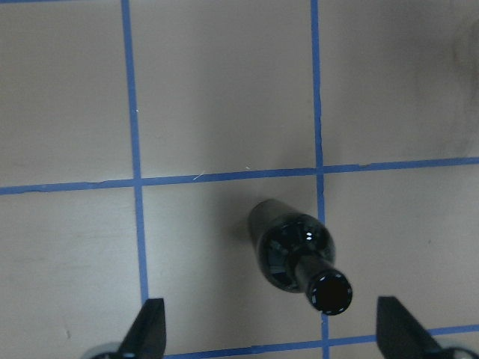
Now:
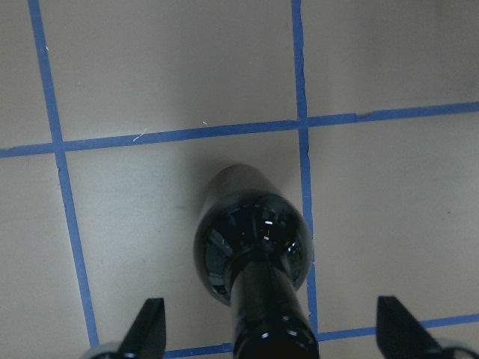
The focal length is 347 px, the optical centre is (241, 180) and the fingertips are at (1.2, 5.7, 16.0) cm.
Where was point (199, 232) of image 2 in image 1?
[261, 242]
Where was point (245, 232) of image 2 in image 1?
[293, 239]
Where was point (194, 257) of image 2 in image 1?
[258, 259]
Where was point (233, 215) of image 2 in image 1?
[284, 229]
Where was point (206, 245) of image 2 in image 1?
[268, 250]
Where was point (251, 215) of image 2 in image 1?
[296, 228]
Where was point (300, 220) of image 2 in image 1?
[327, 233]
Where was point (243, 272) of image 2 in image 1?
[300, 261]
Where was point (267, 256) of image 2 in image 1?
[311, 251]
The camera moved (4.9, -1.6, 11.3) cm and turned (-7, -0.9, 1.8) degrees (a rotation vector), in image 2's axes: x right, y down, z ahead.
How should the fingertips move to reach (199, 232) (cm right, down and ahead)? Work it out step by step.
Match in image 1: (261, 242)
Lens distortion: small
With the camera's turn undone = (261, 242) rotated by (7, 0.9, -1.8) degrees = (267, 198)
Shift in x = 267 - 199 = 68 px
Pixels from centre = 267 - 241 = 26 px
Depth = (focal length * move right - pixels from centre * move ahead) / shift = (347 * 4.9 - 26 * 11.3) / 68 = (1700.3 - 293.8) / 68 = 1406.5 / 68 = 20.7 cm
Right of the camera = (x - centre x) * depth / focal length = (199 - 241) * 20.7 / 347 = -2.5 cm
Down from the camera = (y - centre y) * depth / focal length = (232 - 180) * 20.7 / 347 = 3.1 cm
From the fingertips = (right, down, depth) - fingertips = (-2.5, 3.1, 20.7) - (1.2, 5.7, 16.0) = (-3.7, -2.6, 4.7) cm
Between the fingers? no
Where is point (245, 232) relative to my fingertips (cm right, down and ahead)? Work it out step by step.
Match in image 1: (293, 239)
Lens distortion: small
With the camera's turn undone = (293, 239) rotated by (7, 0.9, -1.8) degrees = (299, 194)
Shift in x = 299 - 245 = 54 px
Pixels from centre = 299 - 241 = 58 px
Depth = (focal length * move right - pixels from centre * move ahead) / shift = (347 * 4.9 - 58 * 11.3) / 54 = (1700.3 - 655.4) / 54 = 1044.9 / 54 = 19.4 cm
Right of the camera = (x - centre x) * depth / focal length = (245 - 241) * 19.4 / 347 = 0.2 cm
Down from the camera = (y - centre y) * depth / focal length = (232 - 180) * 19.4 / 347 = 2.9 cm
From the fingertips = (right, down, depth) - fingertips = (0.2, 2.9, 19.4) - (1.2, 5.7, 16.0) = (-1.0, -2.8, 3.4) cm
Between the fingers? no
